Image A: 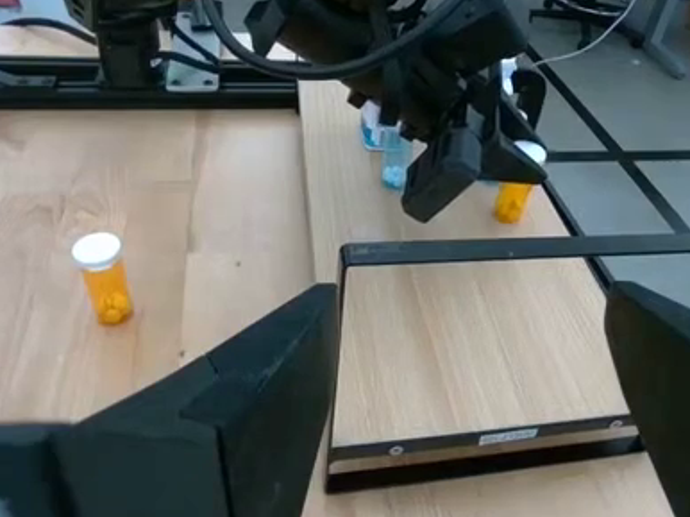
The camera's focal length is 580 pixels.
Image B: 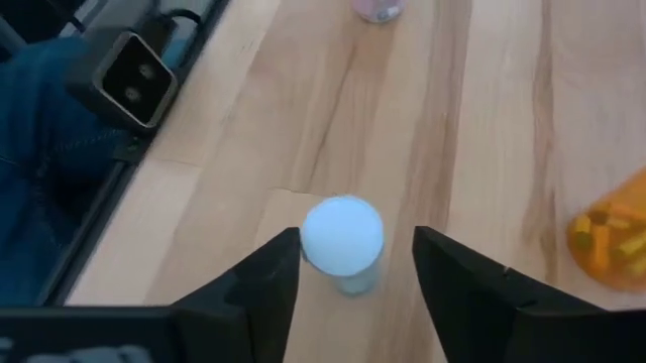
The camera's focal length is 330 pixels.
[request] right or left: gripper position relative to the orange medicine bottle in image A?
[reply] right
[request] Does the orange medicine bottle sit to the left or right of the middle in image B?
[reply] right
